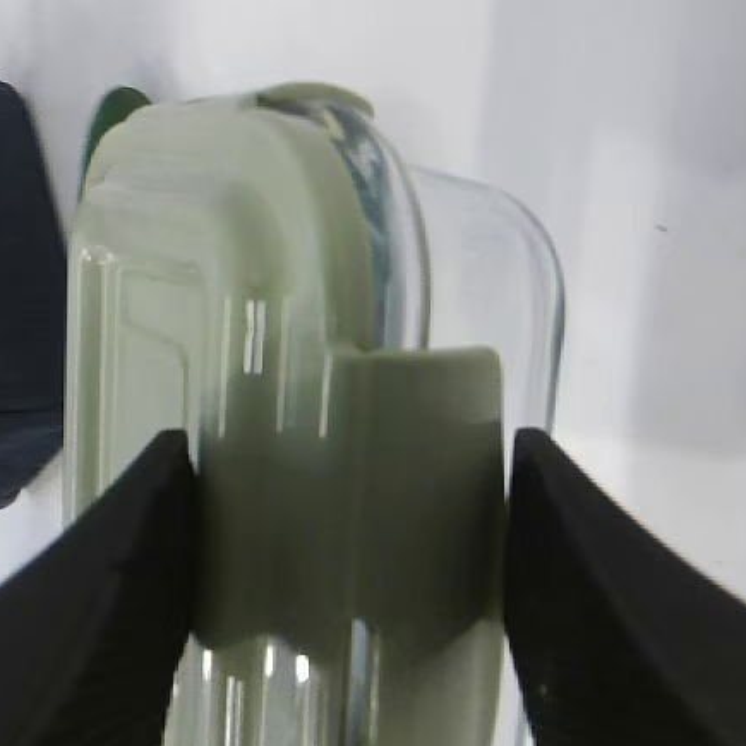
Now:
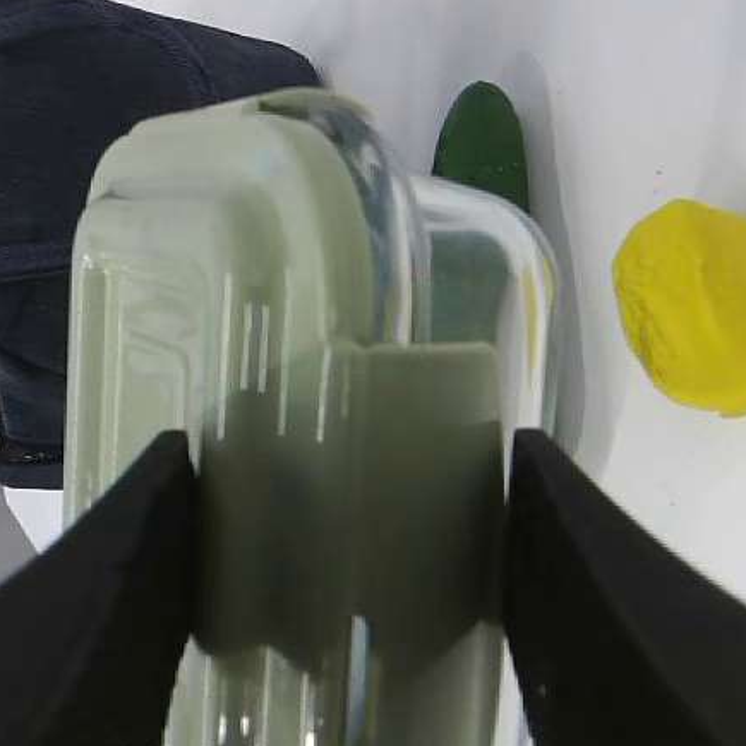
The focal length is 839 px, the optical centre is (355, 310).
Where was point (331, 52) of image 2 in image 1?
[32, 75]
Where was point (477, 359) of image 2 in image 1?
moved
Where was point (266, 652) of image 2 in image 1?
moved
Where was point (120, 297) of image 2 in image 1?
moved
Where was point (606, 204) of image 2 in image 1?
hidden
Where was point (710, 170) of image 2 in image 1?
hidden
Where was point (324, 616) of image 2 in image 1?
moved
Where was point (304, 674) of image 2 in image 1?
moved
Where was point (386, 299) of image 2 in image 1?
moved
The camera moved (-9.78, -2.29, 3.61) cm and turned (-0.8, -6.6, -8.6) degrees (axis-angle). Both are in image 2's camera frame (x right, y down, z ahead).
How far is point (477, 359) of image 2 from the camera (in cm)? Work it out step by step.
In image 1: it moved, so can't triangulate
Depth ≈ 10.6 cm
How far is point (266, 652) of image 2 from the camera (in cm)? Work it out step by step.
In image 1: it moved, so can't triangulate
Depth ≈ 10.8 cm
